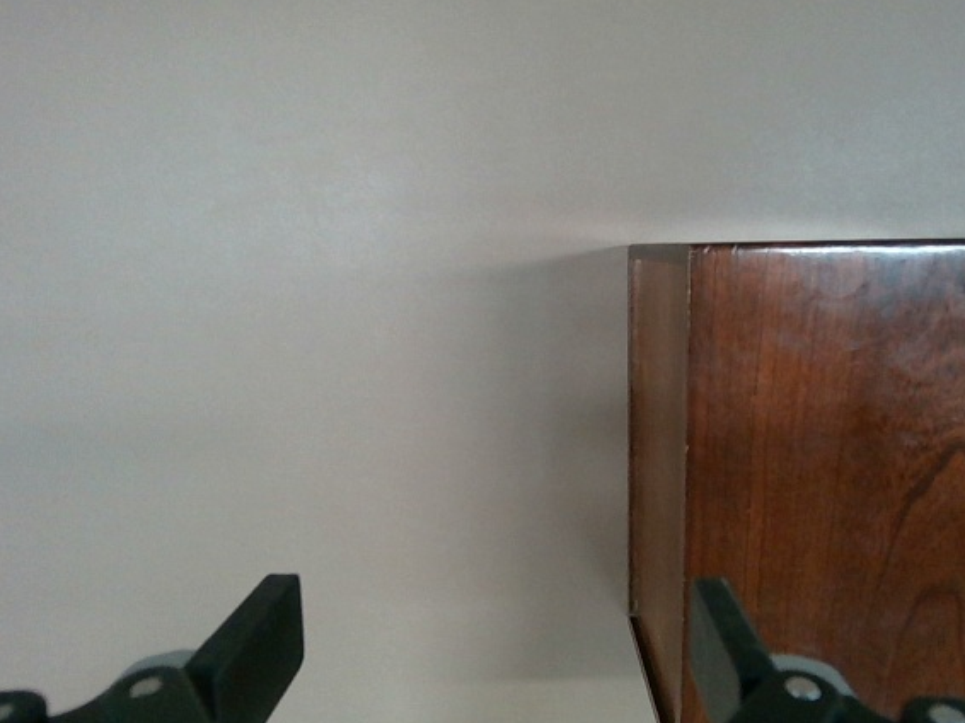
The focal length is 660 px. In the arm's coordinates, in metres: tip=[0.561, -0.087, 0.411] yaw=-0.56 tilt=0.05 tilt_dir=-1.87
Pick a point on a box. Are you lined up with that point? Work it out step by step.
Box: at (873, 459)
Where the gripper would land: (520, 369)
Error right in the image ≈ 0.206 m
Error up in the image ≈ -0.027 m
Image right, in the arm's axes = (cos(yaw), sin(yaw)) = (cos(-0.56), sin(-0.56)) = (0.847, -0.531)
Image up, in the arm's axes = (-sin(yaw), cos(yaw)) = (0.531, 0.847)
Move = error right × image right + error up × image up = 0.206 × (0.847, -0.531) + (-0.027) × (0.531, 0.847) = (0.160, -0.132) m
Goal = tip + move = (0.561, -0.087) + (0.160, -0.132) = (0.721, -0.219) m
Length of the move = √(0.160² + (-0.132)²) = 0.207 m
Lined up (within 0.02 m)? 0.207 ≥ 0.02, so no
